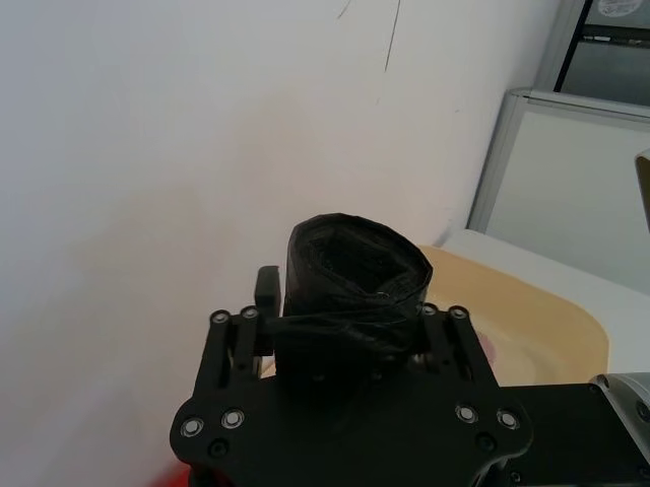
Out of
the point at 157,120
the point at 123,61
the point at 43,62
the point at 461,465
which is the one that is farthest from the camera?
the point at 157,120

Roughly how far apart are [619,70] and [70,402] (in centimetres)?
121.6

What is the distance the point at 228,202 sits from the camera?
0.833ft

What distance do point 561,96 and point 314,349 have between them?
2.590 feet

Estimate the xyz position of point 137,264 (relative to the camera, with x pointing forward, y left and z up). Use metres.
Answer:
(0.212, 0.099, -0.010)

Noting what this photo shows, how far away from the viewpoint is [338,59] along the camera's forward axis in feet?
0.962

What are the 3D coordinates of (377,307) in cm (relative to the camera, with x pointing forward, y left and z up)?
(13.5, -1.8, -2.1)

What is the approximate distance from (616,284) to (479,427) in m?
0.849

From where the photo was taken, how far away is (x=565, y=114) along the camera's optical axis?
0.717 meters

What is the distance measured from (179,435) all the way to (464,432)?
3.09 inches

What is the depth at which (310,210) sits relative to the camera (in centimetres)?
34.1

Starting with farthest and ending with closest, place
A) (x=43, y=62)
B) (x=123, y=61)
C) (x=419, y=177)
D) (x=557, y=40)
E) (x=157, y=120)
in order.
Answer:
(x=557, y=40) > (x=419, y=177) > (x=157, y=120) > (x=123, y=61) > (x=43, y=62)

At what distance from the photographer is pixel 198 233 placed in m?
0.243

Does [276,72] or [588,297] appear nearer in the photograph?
[276,72]

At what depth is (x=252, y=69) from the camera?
22.8cm

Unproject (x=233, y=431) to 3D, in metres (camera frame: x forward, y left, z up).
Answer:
(0.109, 0.025, -0.051)

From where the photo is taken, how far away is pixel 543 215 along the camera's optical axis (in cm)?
79.6

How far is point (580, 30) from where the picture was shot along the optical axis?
3.108ft

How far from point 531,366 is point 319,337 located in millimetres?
427

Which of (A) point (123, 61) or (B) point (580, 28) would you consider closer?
(A) point (123, 61)

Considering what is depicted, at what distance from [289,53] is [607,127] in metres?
0.687

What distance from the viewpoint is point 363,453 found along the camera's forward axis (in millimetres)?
106

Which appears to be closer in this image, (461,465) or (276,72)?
(461,465)
